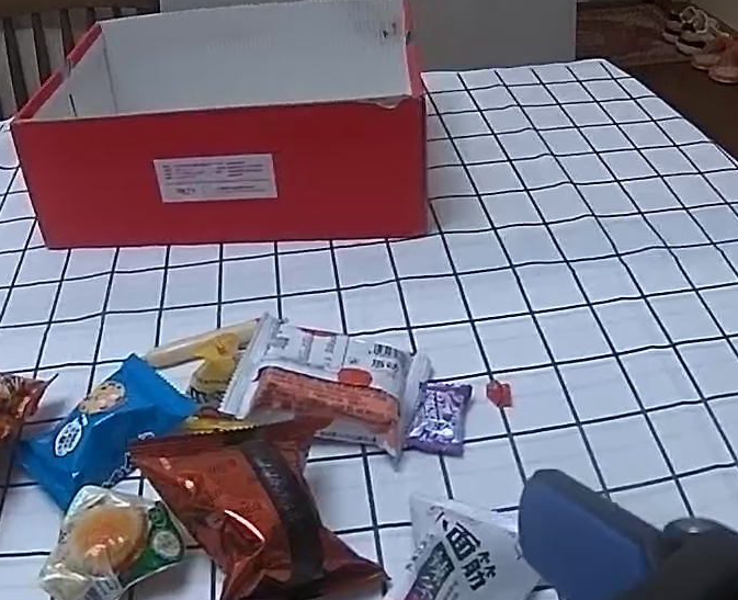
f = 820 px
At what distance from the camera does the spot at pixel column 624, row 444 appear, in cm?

41.1 cm

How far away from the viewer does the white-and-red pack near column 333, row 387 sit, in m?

0.409 m

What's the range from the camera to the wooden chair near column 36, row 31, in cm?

129.2 cm

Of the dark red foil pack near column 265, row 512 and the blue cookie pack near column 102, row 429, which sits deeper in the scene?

the blue cookie pack

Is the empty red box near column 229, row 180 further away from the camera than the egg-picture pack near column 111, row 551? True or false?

true

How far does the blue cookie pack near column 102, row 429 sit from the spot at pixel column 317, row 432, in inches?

4.3 in

